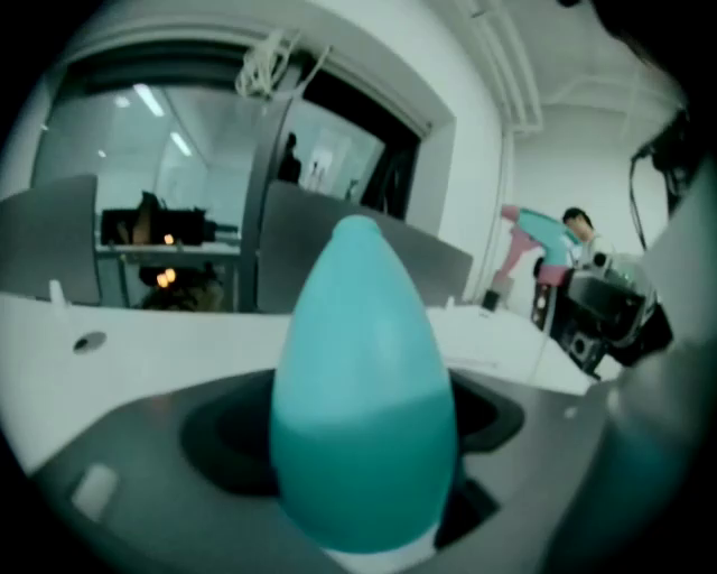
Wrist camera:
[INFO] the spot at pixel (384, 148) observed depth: 96.6 cm
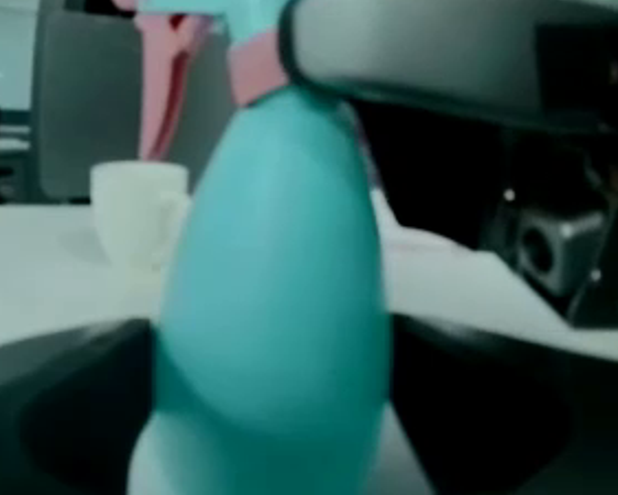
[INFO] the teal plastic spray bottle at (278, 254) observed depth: 7.1 cm
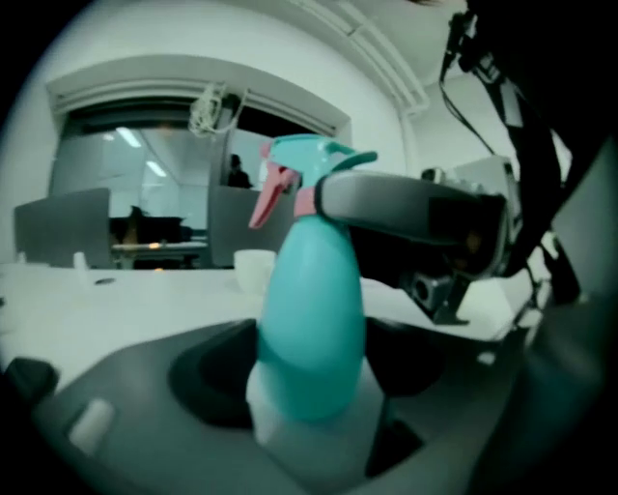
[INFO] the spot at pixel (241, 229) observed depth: 41.0 cm
